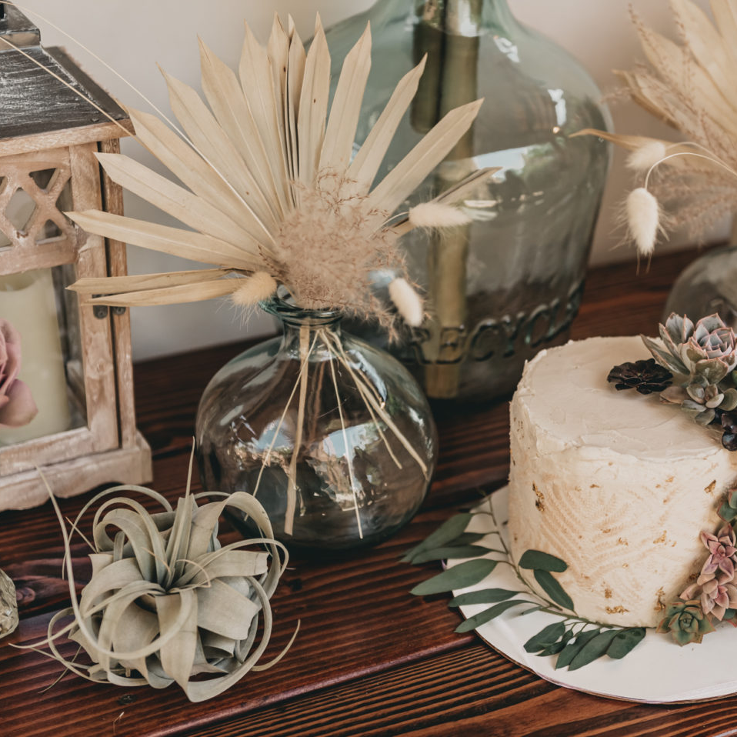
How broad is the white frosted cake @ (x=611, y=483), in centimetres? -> about 16.9cm
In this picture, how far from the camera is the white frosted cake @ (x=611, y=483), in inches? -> about 35.0in
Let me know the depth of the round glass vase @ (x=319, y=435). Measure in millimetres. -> about 950mm
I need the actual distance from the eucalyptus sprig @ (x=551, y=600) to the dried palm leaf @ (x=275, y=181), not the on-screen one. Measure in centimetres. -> about 29.9cm
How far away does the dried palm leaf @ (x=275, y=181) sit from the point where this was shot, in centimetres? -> about 92.9cm
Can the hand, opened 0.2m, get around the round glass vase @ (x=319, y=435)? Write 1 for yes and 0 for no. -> 1
